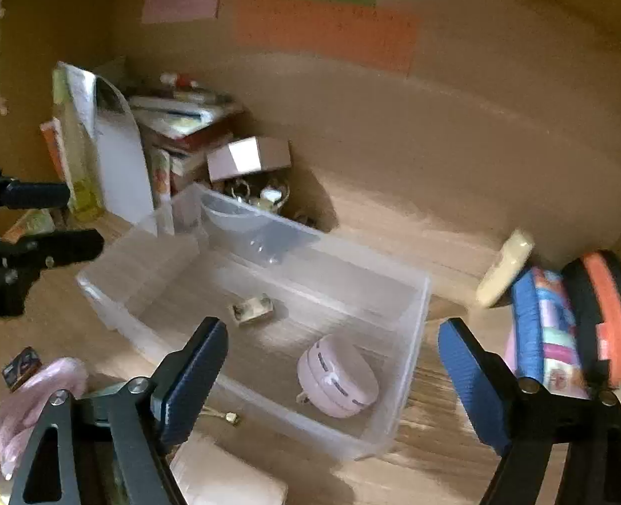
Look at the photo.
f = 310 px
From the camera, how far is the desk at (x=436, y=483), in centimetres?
18.1 cm
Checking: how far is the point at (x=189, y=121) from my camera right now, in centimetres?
29.0 cm
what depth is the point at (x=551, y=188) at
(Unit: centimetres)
25.5 cm
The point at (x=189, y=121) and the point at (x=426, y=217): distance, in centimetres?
29.0 cm
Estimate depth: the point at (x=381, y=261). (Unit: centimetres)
26.4 cm
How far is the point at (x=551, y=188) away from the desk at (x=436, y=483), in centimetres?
31.3 cm
